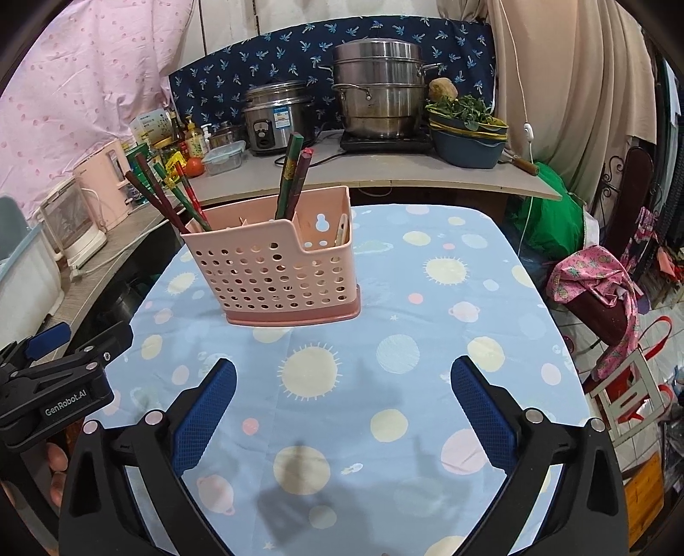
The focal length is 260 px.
range the surface at x=352, y=200 to the surface at x=320, y=72	684 millimeters
range the surface at x=434, y=142 to the surface at x=518, y=255	504 millimeters
range the surface at x=484, y=391 to the surface at x=240, y=105	1316 millimeters
more distant of the surface at x=484, y=391 / the surface at x=518, y=255	the surface at x=518, y=255
the surface at x=240, y=105-the surface at x=305, y=116 closer to camera	the surface at x=305, y=116
